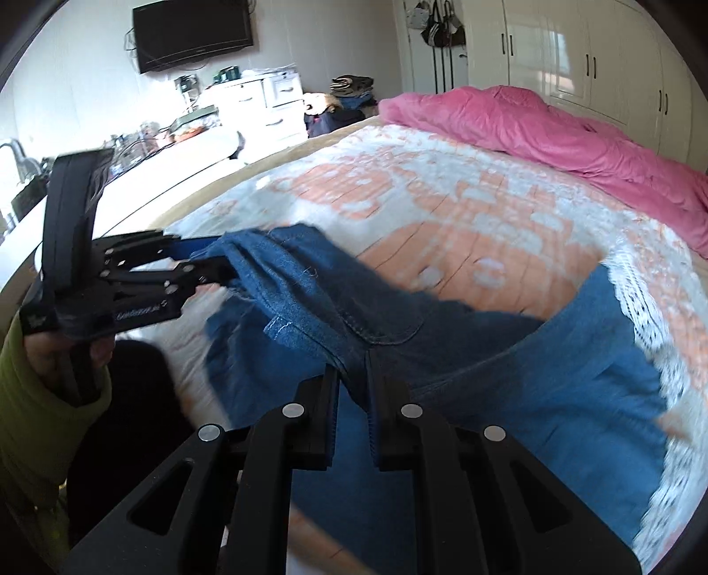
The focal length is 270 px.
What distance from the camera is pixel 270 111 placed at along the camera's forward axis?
1274mm

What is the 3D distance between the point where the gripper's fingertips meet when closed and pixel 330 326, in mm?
23

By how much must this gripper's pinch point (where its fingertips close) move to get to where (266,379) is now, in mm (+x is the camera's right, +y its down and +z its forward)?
(-67, 32, 65)

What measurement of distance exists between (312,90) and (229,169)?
3.958 feet

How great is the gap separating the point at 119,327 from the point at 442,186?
48.3 cm

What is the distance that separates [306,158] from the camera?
0.613 m

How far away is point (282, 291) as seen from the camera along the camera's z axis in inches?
5.39

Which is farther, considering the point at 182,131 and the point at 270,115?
the point at 270,115

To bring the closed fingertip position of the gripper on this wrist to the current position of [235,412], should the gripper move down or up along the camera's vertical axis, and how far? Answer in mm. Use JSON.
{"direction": "down", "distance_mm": 59}

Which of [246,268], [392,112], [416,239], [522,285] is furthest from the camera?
[392,112]

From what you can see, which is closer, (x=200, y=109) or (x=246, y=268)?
(x=246, y=268)

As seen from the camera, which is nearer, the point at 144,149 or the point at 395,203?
the point at 395,203

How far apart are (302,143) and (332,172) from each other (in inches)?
13.37

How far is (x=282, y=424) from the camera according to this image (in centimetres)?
6.7

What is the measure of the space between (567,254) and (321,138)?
774 millimetres

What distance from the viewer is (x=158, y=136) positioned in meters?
1.005

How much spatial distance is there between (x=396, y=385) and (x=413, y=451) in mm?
29

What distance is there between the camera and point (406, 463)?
62mm

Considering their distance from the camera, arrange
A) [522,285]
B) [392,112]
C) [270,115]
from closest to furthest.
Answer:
[522,285] → [392,112] → [270,115]

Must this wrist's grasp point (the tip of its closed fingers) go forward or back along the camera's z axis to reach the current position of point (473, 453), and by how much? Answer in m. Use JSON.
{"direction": "back", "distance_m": 0.069}

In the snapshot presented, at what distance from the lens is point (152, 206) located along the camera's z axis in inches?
37.65

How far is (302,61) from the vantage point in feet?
5.078

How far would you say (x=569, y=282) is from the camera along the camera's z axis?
248 mm

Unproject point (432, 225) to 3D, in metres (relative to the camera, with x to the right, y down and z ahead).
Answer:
(0.110, -0.089, 0.348)

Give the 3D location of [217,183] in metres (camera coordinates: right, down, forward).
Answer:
(-0.348, -0.278, 0.604)

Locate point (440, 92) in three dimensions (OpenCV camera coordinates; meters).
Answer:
(1.057, -2.380, 2.480)

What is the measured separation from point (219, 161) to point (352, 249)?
1.221 metres
